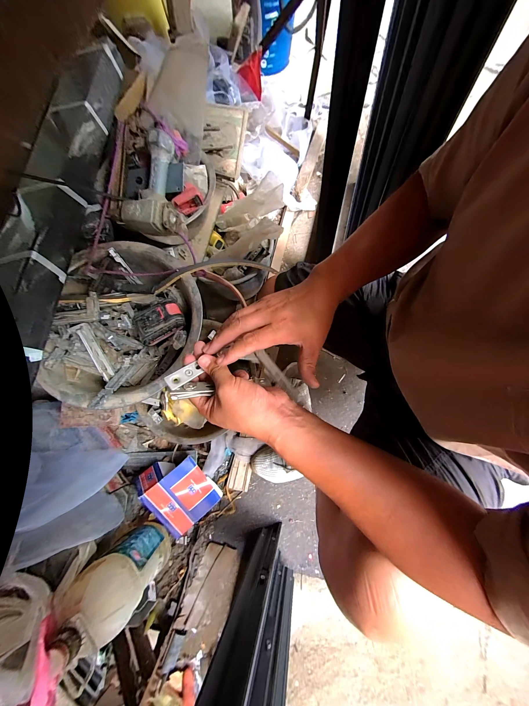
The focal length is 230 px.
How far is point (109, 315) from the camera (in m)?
0.48
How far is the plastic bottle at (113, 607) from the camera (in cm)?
55.8
